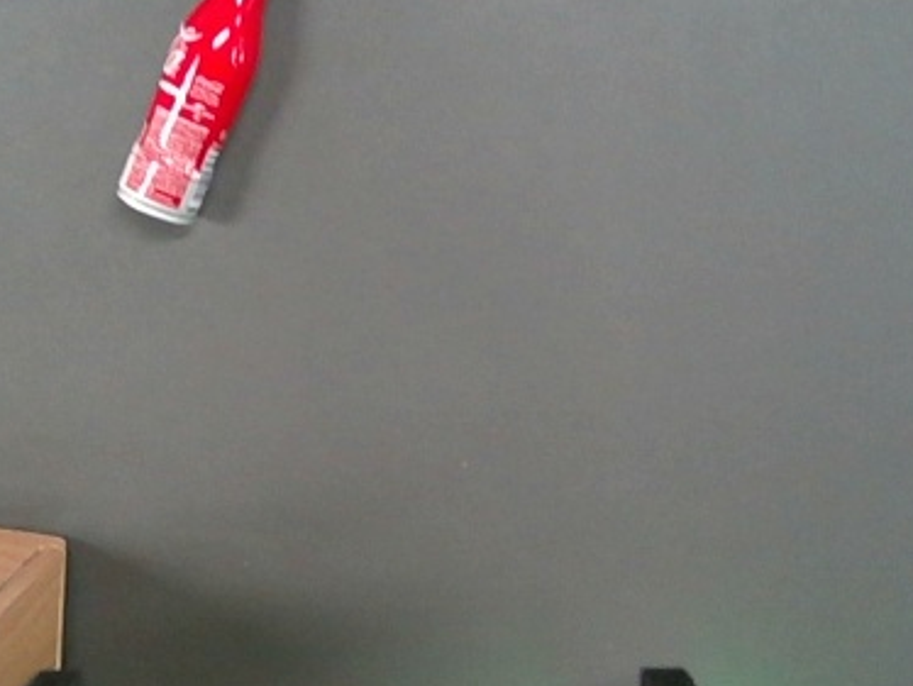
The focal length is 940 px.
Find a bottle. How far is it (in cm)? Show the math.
Position in the image: (213, 57)
Opposite edges: (167, 55), (248, 87)
Span in the image = √((248 − 167)² + (87 − 55)²) = 87 px
Actual span ≈ 5.2 cm
Distance = focal length × actual span / span in the image = 940 × 5.2 / 87 = 56.2 cm
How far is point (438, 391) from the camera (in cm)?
66.6
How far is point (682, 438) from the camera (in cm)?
67.2
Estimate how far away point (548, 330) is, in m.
0.655
